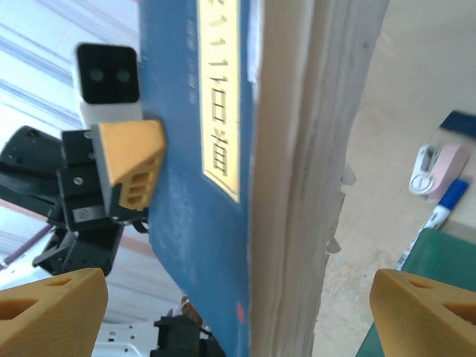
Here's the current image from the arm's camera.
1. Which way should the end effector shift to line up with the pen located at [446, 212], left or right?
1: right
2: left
1: right
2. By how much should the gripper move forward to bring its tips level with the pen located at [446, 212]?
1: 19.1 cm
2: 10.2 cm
1: 19.1 cm
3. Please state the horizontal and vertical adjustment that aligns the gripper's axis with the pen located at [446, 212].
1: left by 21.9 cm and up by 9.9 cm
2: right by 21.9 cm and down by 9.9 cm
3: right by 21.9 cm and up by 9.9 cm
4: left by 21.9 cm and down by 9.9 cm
2: right by 21.9 cm and down by 9.9 cm
